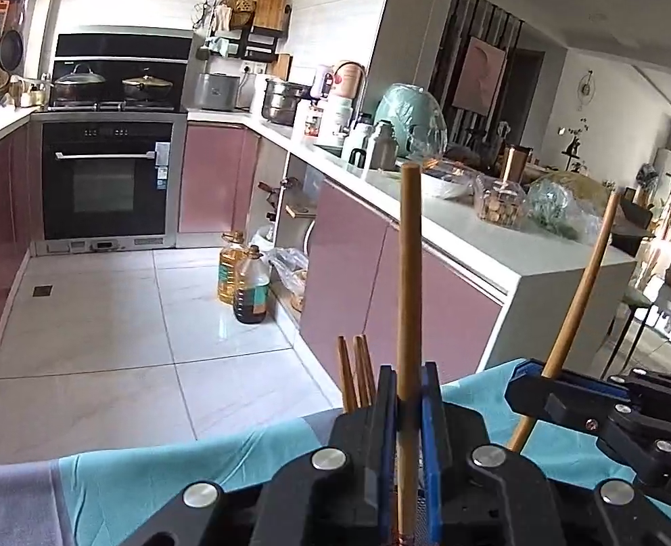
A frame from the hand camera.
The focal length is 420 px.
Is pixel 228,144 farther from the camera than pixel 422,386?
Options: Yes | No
Yes

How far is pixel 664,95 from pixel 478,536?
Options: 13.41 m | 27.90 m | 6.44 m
6.44 m

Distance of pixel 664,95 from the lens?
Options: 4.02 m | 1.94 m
4.02 m

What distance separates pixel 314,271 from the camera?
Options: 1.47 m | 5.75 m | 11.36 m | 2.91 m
1.47 m

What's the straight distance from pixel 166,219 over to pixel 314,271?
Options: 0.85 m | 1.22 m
1.22 m

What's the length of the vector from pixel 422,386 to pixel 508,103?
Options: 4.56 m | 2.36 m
4.56 m

